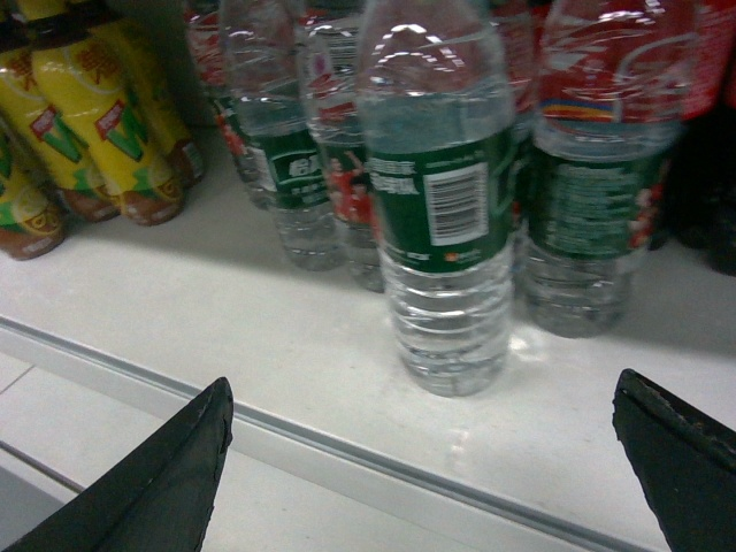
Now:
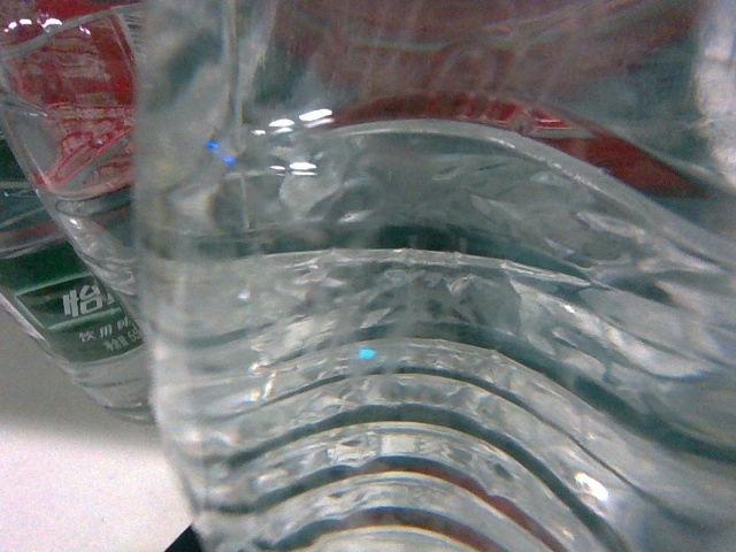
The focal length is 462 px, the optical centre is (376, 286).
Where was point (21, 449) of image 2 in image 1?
[245, 282]
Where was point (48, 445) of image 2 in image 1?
[259, 282]
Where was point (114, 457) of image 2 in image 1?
[294, 290]
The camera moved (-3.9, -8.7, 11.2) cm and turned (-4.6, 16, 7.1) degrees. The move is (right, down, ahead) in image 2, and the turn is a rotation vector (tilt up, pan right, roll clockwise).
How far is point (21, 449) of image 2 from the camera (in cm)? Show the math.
Same point in image 1: (245, 282)
Lens distortion: small
Without the rotation = (245, 282) rotated by (4.6, -16, -7.1) degrees = (87, 269)
Disparity in y = 269 - 449 = -180 px
Pixels from centre = 269 - 286 = -17 px
Depth = (focal length · move down - pixels from centre · move ahead) / disparity = (462 · (-8.7) - (-17) · 11.2) / (-180) = (-4019.4 - (-190.4)) / (-180) = -3829 / (-180) = 21.3 cm
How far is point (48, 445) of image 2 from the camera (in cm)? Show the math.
Same point in image 1: (259, 282)
Lens distortion: small
Without the rotation = (259, 282) rotated by (4.6, -16, -7.1) degrees = (105, 267)
Disparity in y = 267 - 445 = -178 px
Pixels from centre = 267 - 286 = -19 px
Depth = (focal length · move down - pixels from centre · move ahead) / disparity = (462 · (-8.7) - (-19) · 11.2) / (-178) = (-4019.4 - (-212.8)) / (-178) = -3806.6 / (-178) = 21.4 cm
